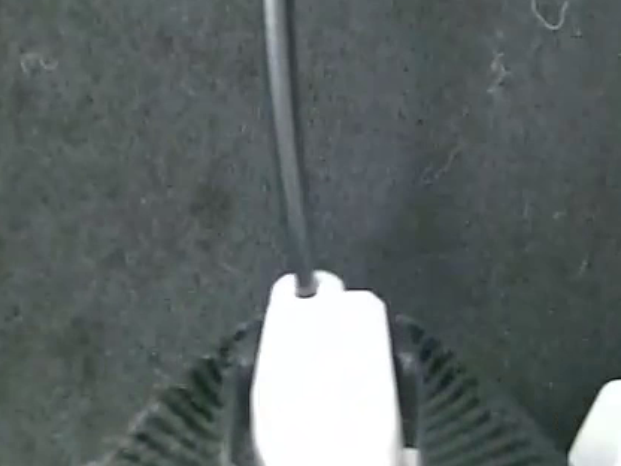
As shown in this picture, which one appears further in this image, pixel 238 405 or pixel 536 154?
pixel 536 154

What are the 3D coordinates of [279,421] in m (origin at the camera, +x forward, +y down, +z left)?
(0.106, 0.030, 0.005)

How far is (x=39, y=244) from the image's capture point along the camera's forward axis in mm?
137

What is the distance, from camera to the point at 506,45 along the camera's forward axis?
141mm

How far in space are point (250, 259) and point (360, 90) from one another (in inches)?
1.63

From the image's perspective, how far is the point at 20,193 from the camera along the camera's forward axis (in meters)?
0.137

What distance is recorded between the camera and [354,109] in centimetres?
14.0

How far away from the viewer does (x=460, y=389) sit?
0.346 ft

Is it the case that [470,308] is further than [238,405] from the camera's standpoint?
Yes

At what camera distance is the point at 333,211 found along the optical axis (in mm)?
140

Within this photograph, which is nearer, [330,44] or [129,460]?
[129,460]

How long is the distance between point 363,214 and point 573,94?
2.04 inches

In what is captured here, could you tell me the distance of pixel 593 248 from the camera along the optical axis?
14.4cm

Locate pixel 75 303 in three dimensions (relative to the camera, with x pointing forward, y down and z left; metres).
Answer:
(0.138, 0.014, 0.046)

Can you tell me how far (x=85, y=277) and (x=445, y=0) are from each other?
0.301 feet

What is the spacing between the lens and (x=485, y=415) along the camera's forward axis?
99mm

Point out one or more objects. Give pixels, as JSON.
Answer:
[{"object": "white plug", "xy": [324, 427]}]

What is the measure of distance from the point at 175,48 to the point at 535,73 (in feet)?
0.243
